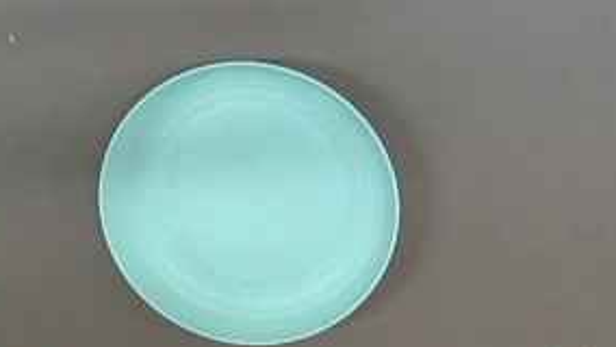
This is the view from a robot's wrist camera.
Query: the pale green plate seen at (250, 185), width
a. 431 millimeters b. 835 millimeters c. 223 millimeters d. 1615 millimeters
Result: c. 223 millimeters
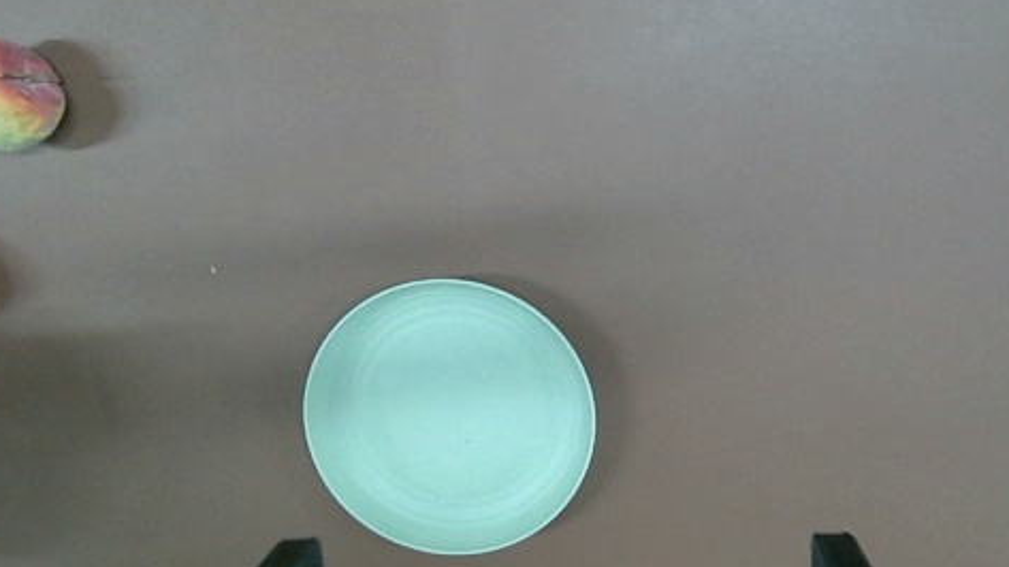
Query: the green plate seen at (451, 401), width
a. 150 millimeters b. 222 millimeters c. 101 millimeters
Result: b. 222 millimeters
